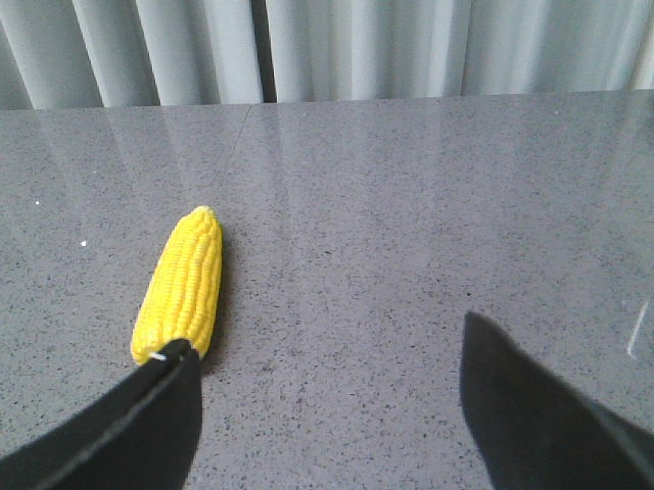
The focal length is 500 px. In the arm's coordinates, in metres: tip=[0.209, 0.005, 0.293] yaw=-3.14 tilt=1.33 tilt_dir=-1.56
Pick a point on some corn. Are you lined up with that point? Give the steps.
Corn: at (182, 287)
Where the gripper would land if lowered straight down: below the picture
Error right in the picture ≈ -0.114 m
Error up in the picture ≈ 0.191 m
Picture right, in the arm's axes = (cos(yaw), sin(yaw)) = (cos(-3.14), sin(-3.14)) = (-1.000, -0.002)
Picture up, in the arm's axes = (-sin(yaw), cos(yaw)) = (0.002, -1.000)
Move = error right × picture right + error up × picture up = -0.114 × (-1.000, -0.002) + 0.191 × (0.002, -1.000) = (0.114, -0.191) m
Target = tip + move = (0.209, 0.005) + (0.114, -0.191) = (0.323, -0.186) m
Distance to move = √(0.114² + (-0.191)²) = 0.222 m
Lined up (within 0.02 m)? 0.222 ≥ 0.02, so no
